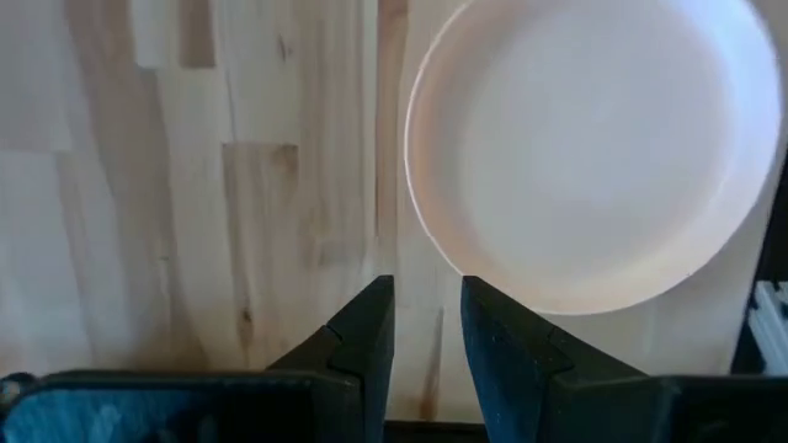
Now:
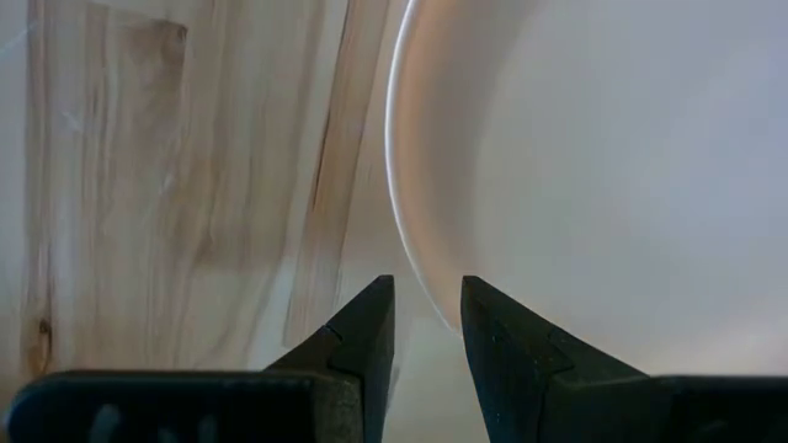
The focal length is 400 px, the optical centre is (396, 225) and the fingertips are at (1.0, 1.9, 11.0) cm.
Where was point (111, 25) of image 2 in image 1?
[260, 153]
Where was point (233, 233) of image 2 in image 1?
[336, 243]
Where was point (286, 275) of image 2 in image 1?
[368, 264]
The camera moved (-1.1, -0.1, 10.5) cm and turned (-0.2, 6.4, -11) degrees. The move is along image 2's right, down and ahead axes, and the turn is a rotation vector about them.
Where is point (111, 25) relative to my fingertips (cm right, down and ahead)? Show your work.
Match in image 1: (260, 153)
Lens distortion: small
Without the rotation = (260, 153) rotated by (0.2, -6.4, 11) degrees = (226, 118)
Disparity in x = 226 - 111 = 115 px
Pixels from centre = 226 - 396 = -170 px
Depth = (focal length * move right - pixels from centre * move ahead) / disparity = (400 * (-1.1) - (-170) * 10.5) / 115 = (-440 - (-1785)) / 115 = 1345 / 115 = 11.7 cm
Right of the camera ≈ -8.5 cm
Down from the camera ≈ -5.9 cm
Offset = (right, down, depth) - fingertips = (-8.5, -5.9, 11.7) - (1.0, 1.9, 11.0) = (-9.5, -7.8, 0.7) cm
Between the fingers? no
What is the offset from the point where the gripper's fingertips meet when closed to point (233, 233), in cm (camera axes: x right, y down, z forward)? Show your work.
Match in image 1: (336, 243)
Lens distortion: small
Without the rotation = (336, 243) rotated by (0.2, -6.4, 11) degrees = (287, 226)
Disparity in x = 287 - 233 = 54 px
Pixels from centre = 287 - 396 = -109 px
Depth = (focal length * move right - pixels from centre * move ahead) / disparity = (400 * (-1.1) - (-109) * 10.5) / 54 = (-440 - (-1144.5)) / 54 = 704.5 / 54 = 13.0 cm
Right of the camera = (x - centre x) * depth / focal length = (233 - 396) * 13.0 / 400 = -5.3 cm
Down from the camera = (y - centre y) * depth / focal length = (233 - 225) * 13.0 / 400 = 0.3 cm
Offset = (right, down, depth) - fingertips = (-5.3, 0.3, 13.0) - (1.0, 1.9, 11.0) = (-6.3, -1.6, 2.0) cm
Between the fingers? no
